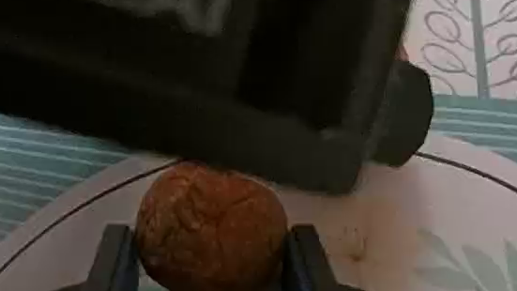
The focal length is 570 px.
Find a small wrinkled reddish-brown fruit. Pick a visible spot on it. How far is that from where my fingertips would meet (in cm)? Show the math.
Where the fingertips would meet: pixel (212, 249), depth ≈ 12.9 cm
Small wrinkled reddish-brown fruit: pixel (208, 231), depth ≈ 10.7 cm
Forward = object depth - fingertip depth = 10.7 - 12.9 = -2.2 cm
Right of the fingertips ≈ -0.1 cm
Down from the fingertips ≈ -1.0 cm
Straight-line distance = √(forward² + right² + down²) = √((-2.2)² + (-0.1)² + (-1.0)²) = 2.4 cm
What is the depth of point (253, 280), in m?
0.11
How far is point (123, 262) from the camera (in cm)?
10.5
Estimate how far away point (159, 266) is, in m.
0.11
